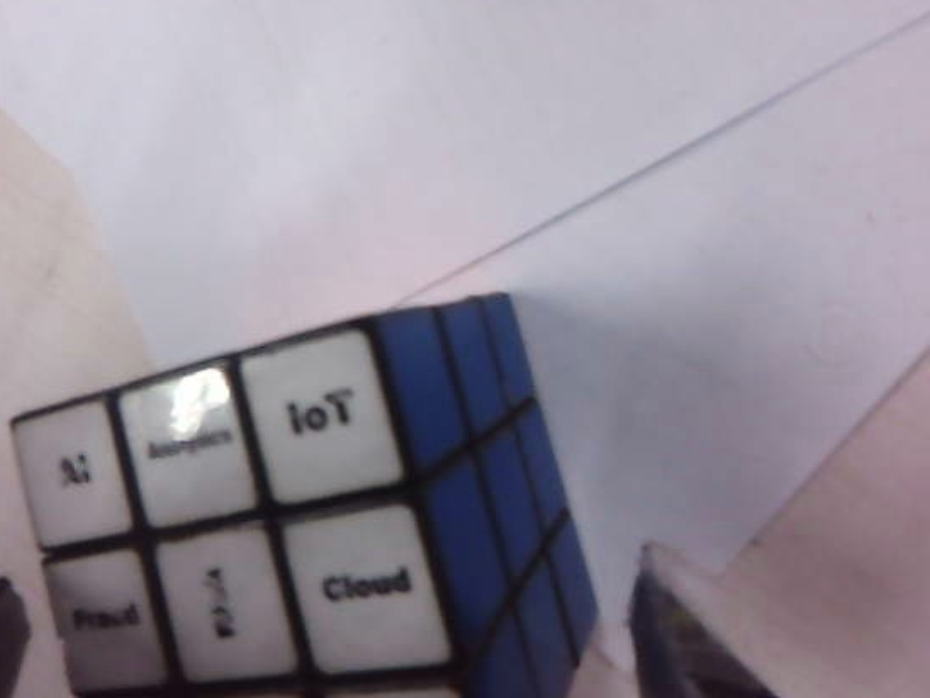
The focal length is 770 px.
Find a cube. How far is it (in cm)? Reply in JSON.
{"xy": [304, 535], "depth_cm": 8.6}
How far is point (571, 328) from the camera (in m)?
0.132
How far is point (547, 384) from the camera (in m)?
0.134
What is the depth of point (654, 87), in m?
0.125
